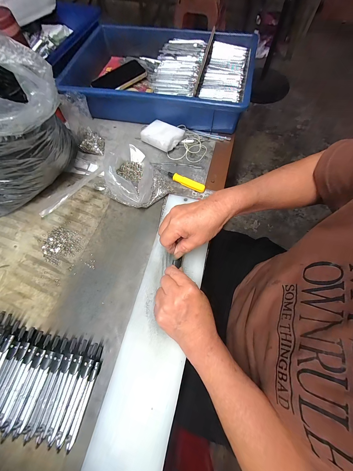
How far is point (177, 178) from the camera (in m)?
0.39
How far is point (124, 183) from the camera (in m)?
0.36
